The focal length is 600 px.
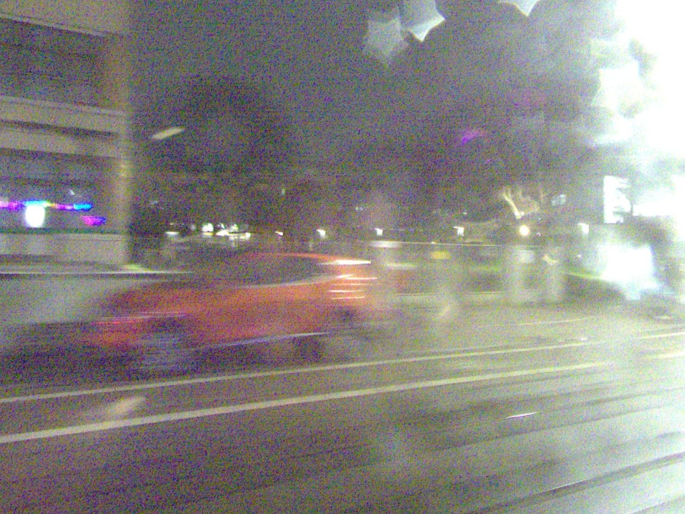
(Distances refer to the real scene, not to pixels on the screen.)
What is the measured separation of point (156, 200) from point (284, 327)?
144ft

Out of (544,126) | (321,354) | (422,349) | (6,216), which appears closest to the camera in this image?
(321,354)

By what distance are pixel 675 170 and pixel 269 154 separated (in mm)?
30699

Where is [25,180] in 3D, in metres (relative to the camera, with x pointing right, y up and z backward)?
(-10.63, 2.46, -19.75)

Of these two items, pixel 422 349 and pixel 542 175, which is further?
pixel 542 175

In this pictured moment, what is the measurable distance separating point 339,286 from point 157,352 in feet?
9.34

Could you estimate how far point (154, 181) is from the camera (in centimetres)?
5729

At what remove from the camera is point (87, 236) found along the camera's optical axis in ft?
67.0

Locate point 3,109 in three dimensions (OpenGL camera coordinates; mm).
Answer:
(-10950, 4585, -18960)

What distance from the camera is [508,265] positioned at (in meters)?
18.6

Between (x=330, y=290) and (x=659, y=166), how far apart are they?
11457mm

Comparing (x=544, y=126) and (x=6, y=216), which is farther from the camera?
(x=544, y=126)

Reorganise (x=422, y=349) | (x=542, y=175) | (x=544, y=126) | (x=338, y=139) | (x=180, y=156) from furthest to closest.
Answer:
(x=180, y=156) > (x=338, y=139) > (x=544, y=126) > (x=542, y=175) > (x=422, y=349)

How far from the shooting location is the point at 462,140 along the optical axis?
1002 inches

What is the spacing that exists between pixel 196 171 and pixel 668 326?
35802 mm

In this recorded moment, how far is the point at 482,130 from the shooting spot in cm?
2533

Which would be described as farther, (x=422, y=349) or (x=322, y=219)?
(x=322, y=219)

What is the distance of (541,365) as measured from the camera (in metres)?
8.31

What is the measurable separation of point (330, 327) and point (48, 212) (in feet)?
49.4

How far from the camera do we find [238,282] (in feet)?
27.1

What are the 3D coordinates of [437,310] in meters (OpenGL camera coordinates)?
(2.50, -1.34, -15.78)

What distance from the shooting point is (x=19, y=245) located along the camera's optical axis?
769 inches

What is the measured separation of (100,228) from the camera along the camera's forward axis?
20.6 m
